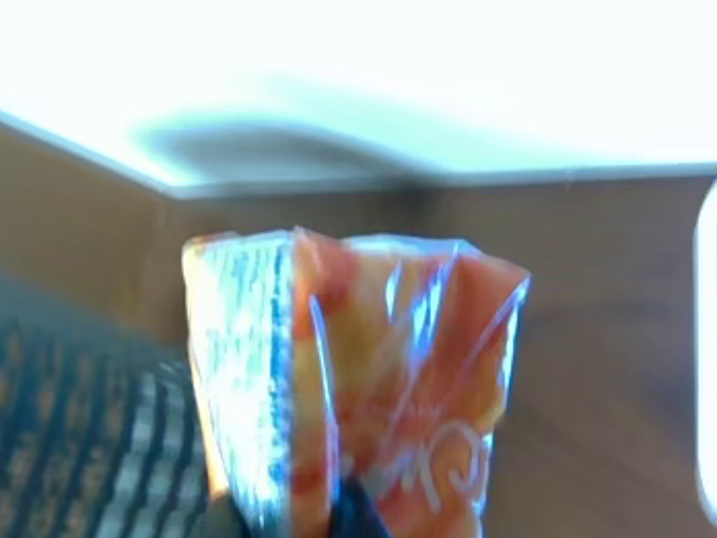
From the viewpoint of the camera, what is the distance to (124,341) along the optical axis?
44.5 cm

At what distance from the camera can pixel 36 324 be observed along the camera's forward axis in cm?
38.9

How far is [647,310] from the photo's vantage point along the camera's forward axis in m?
0.32

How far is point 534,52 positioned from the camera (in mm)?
269

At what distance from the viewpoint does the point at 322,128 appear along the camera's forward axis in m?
0.46

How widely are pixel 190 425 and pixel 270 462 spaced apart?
0.38 meters

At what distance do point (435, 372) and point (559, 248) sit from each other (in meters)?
0.28

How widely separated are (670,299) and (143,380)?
31.0 centimetres

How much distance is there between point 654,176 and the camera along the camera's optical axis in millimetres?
341

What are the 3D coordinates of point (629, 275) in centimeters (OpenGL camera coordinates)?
(12.7, -0.3, -33.5)

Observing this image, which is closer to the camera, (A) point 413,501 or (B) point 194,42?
(A) point 413,501

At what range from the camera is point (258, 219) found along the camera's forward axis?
652 mm

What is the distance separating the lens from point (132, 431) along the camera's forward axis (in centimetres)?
40.7

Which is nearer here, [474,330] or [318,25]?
[474,330]

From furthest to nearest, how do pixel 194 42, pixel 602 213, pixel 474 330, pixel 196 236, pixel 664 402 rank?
1. pixel 196 236
2. pixel 194 42
3. pixel 602 213
4. pixel 664 402
5. pixel 474 330

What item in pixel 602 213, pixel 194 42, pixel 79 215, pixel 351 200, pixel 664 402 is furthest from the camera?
pixel 79 215

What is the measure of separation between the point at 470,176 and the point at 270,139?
6.76 inches

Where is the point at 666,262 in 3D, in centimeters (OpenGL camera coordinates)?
(13.9, 0.2, -32.3)

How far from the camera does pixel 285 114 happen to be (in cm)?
45.8

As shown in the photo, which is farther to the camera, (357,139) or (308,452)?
(357,139)

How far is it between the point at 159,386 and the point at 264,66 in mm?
218

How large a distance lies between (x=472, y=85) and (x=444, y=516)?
0.807ft

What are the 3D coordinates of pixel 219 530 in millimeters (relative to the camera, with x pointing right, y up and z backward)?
(-17, -32, -80)
